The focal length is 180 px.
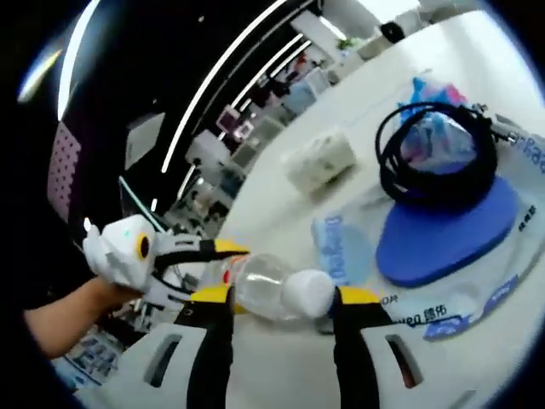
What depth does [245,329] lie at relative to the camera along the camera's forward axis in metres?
0.179

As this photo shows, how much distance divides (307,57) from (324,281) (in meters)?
5.850

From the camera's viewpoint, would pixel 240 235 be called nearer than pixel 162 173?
Yes

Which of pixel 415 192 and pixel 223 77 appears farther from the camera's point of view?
pixel 223 77

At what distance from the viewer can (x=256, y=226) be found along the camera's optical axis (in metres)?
0.355

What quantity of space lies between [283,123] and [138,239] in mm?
2459

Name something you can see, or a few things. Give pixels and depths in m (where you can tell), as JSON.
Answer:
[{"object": "cap", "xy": [306, 293], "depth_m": 0.094}, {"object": "blue bag", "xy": [438, 135]}]

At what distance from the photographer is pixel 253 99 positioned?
2.963m

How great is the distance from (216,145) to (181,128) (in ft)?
3.831

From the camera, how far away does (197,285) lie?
17.49 inches

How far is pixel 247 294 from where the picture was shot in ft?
0.443

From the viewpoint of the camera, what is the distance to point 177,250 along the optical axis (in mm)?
195

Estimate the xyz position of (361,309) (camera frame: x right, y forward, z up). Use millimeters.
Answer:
(41, 74, -52)

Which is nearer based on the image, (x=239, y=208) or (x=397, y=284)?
(x=397, y=284)

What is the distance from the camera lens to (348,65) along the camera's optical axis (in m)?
2.069

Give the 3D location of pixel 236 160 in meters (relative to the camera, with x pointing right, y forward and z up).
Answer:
(-0.742, 2.879, 0.777)

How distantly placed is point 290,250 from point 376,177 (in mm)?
129

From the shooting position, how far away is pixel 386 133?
19.5 centimetres
